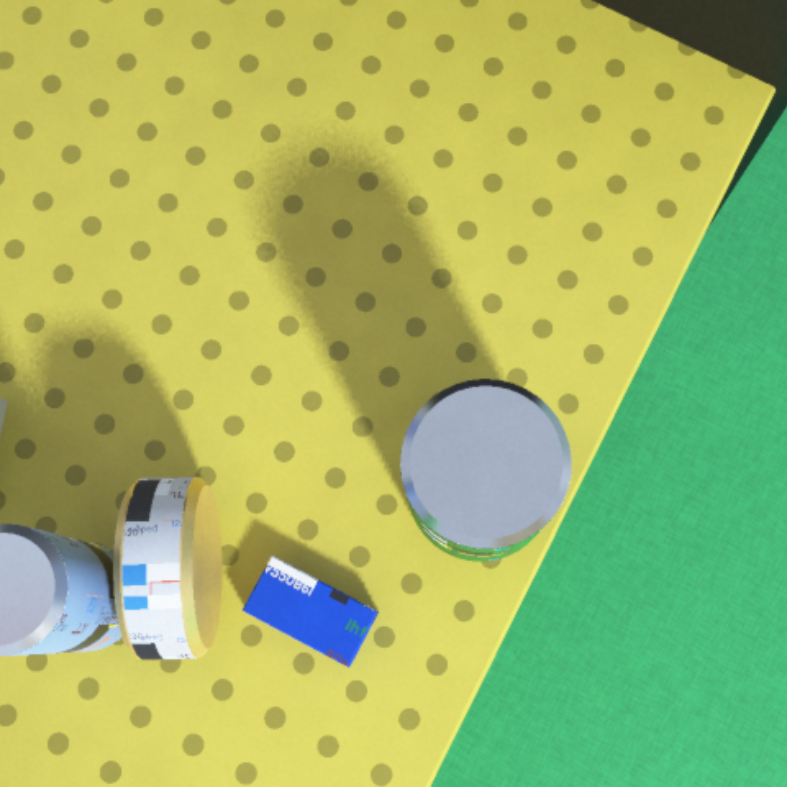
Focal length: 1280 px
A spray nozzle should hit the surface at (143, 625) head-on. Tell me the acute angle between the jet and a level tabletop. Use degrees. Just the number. 50
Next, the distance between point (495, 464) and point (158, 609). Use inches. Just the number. 6.4
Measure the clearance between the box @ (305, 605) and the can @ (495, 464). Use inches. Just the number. 1.7
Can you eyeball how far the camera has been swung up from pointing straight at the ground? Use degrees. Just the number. 11
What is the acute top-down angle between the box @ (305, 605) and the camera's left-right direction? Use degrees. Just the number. 28
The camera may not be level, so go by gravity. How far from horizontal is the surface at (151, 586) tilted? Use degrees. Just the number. 14
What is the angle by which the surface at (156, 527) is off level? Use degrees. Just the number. 22
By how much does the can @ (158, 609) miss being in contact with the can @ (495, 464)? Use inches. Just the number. 3.7
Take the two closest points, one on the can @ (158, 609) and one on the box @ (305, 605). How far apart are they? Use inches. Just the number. 0.5
